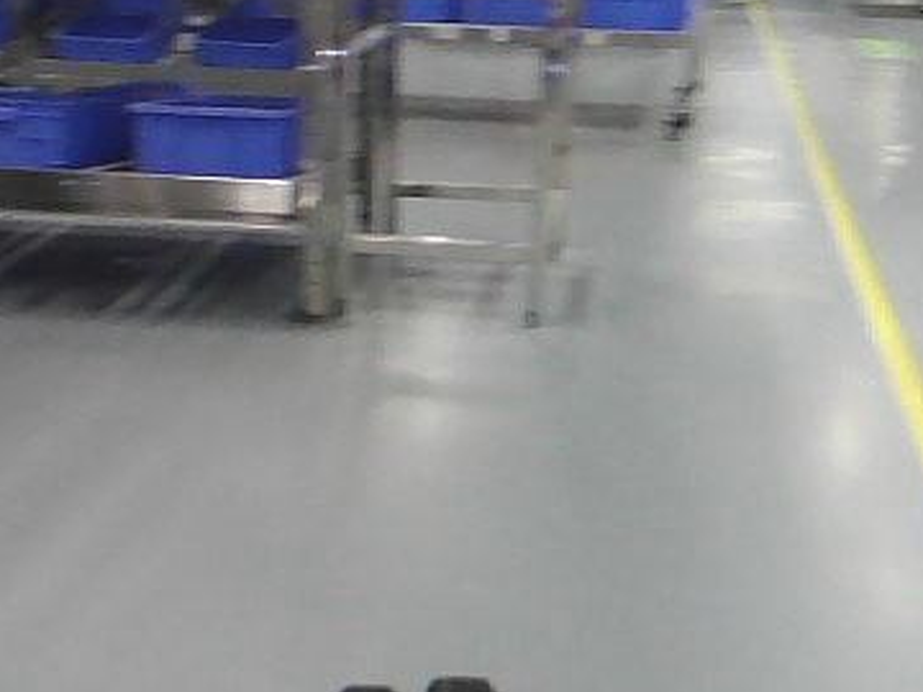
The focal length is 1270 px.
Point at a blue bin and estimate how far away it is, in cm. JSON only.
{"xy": [224, 137], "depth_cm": 279.4}
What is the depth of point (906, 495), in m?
2.226
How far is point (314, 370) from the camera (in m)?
2.748
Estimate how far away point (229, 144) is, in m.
2.801
